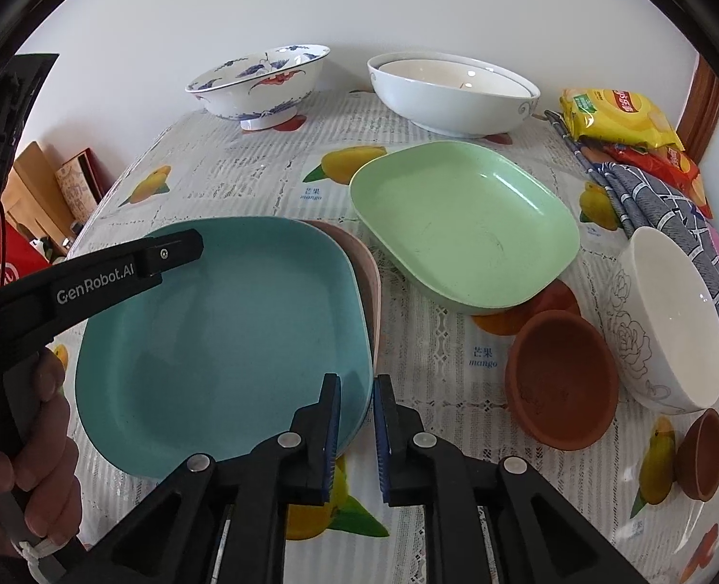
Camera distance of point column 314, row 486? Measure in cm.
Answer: About 6.0 centimetres.
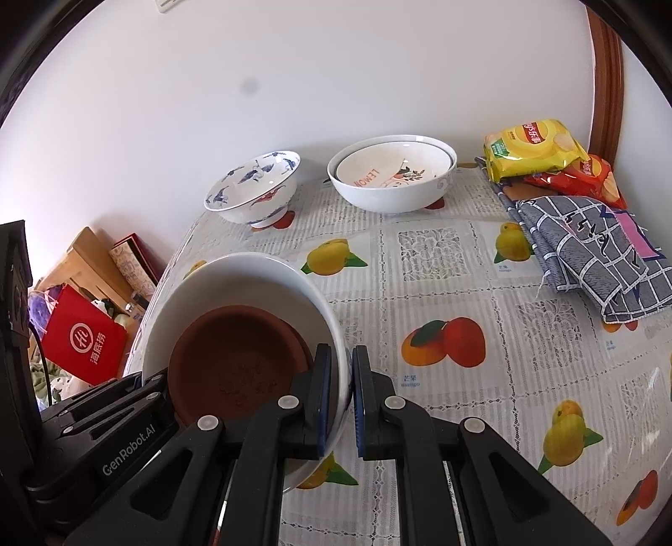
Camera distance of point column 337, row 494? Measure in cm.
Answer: About 16.9 centimetres.
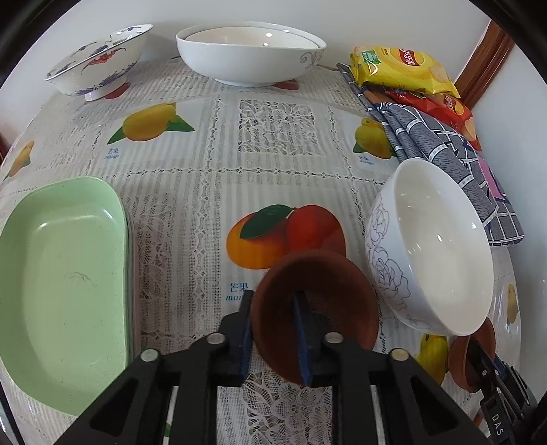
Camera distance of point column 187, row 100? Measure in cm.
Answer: About 20.4 centimetres.
